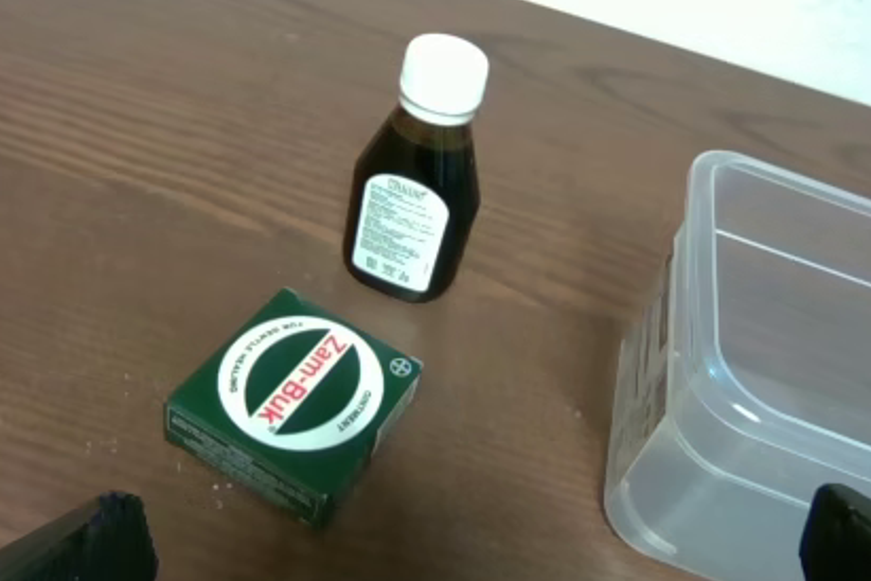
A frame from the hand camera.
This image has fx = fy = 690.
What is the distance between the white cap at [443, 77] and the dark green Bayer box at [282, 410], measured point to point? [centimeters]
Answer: That's roughly 12.7 cm.
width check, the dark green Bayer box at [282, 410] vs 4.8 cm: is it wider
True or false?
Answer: true
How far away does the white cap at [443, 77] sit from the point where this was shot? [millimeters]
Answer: Roughly 241 mm.
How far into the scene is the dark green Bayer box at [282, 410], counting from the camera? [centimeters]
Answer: It's roughly 23.0 cm from the lens.
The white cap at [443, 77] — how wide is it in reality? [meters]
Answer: 0.029 m wide.
